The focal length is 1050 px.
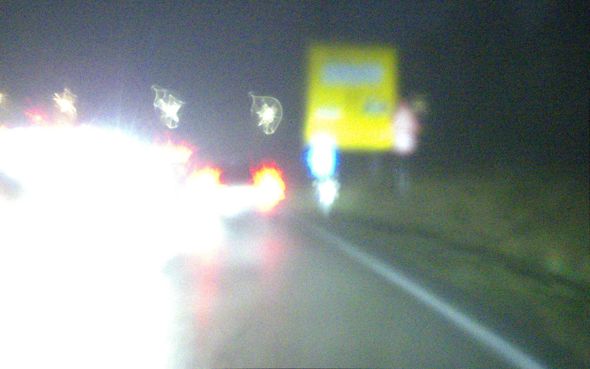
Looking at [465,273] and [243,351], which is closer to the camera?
[243,351]

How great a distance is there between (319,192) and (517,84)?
1298 centimetres

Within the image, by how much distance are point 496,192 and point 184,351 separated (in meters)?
19.1

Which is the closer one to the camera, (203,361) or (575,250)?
(203,361)

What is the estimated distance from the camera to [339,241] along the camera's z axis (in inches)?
1608

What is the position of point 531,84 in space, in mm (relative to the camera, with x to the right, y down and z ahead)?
(6619, -2665, 29210)

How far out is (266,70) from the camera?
133ft

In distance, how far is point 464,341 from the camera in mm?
8924

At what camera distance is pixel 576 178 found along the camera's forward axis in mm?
23346

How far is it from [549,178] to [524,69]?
4775 millimetres

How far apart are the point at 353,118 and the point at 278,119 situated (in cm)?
291

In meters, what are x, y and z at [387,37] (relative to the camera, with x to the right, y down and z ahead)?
(3.67, -5.53, 40.81)

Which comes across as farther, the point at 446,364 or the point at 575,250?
the point at 575,250

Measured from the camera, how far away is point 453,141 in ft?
104

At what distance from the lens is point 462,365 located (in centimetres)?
796

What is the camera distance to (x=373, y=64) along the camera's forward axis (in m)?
40.8

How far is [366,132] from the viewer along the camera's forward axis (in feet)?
134

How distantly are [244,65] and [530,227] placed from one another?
68.1 feet

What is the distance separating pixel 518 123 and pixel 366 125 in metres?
10.3

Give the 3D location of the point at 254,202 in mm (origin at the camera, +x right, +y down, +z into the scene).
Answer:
(-777, 428, 21329)

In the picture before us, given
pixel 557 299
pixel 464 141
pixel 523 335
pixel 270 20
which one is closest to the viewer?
pixel 523 335

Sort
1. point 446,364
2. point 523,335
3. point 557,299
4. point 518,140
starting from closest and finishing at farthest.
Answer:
point 446,364, point 523,335, point 557,299, point 518,140

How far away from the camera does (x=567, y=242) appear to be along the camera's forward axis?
1810cm
